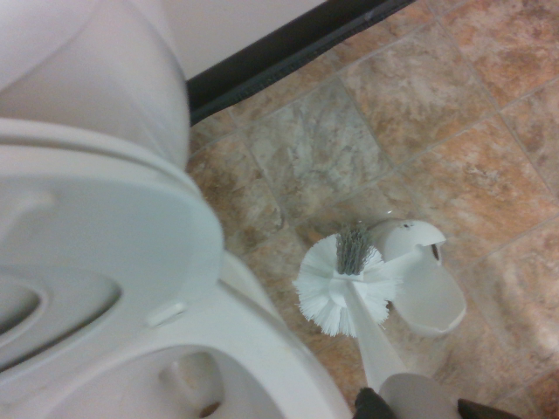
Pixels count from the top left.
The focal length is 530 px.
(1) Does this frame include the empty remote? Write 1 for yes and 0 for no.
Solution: 0
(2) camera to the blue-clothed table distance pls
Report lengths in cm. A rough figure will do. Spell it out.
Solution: Can't see any blue-clothed table
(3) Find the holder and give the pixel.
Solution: column 424, row 292
